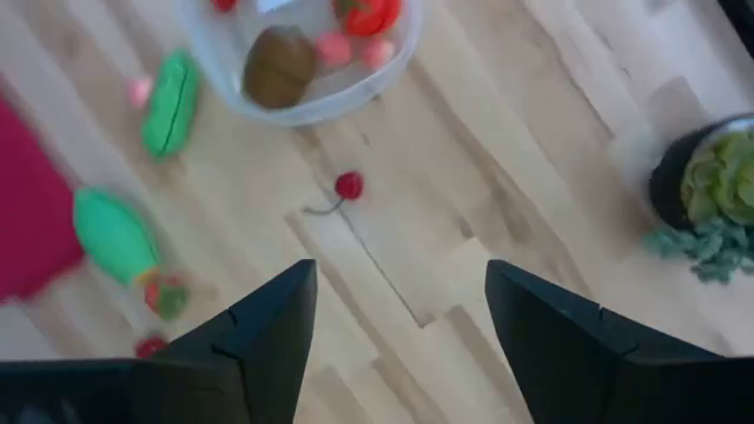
Which of the red cherry at (x=349, y=184) or the potted plant could be slid right, as the camera sees it, without getting any closer to the other?
[A] the red cherry [B] the potted plant
Answer: B
Were the red cherry at (x=349, y=184) and the potted plant swapped, would the camera then see the red cherry at (x=349, y=184) to the right or left of the potted plant?
[A] left [B] right
Answer: B
